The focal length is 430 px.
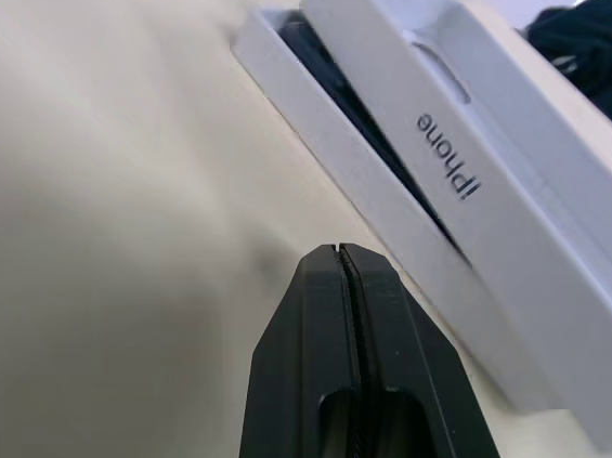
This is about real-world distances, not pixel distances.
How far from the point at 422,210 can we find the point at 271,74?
2.99 inches

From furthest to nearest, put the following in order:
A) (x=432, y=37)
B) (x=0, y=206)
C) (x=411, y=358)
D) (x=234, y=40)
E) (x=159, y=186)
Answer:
1. (x=432, y=37)
2. (x=234, y=40)
3. (x=159, y=186)
4. (x=0, y=206)
5. (x=411, y=358)

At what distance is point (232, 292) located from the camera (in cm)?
10.6

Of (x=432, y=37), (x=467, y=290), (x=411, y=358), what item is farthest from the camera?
(x=432, y=37)

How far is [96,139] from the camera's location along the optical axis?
11.2cm

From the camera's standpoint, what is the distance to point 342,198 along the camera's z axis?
0.152 meters

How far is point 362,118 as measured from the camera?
0.518 ft

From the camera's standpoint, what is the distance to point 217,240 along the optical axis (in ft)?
0.371

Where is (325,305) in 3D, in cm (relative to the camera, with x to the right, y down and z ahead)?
(0.3, 1.3, 7.0)

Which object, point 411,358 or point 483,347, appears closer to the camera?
point 411,358

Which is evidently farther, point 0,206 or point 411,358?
point 0,206

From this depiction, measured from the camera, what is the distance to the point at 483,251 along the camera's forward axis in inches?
5.23

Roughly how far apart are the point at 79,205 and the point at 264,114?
3.03 inches

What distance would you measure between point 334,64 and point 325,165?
0.041 metres

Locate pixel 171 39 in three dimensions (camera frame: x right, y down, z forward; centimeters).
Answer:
(-4.9, -6.9, 15.1)

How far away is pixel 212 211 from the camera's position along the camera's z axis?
0.118 meters

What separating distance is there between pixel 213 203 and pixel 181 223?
1.3 centimetres

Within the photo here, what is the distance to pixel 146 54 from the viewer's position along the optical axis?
141 mm

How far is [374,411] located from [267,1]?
20.3cm

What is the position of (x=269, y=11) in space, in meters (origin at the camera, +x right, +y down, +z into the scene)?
(-0.014, -0.083, 0.160)

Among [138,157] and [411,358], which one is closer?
[411,358]

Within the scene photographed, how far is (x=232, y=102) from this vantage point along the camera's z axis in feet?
0.490
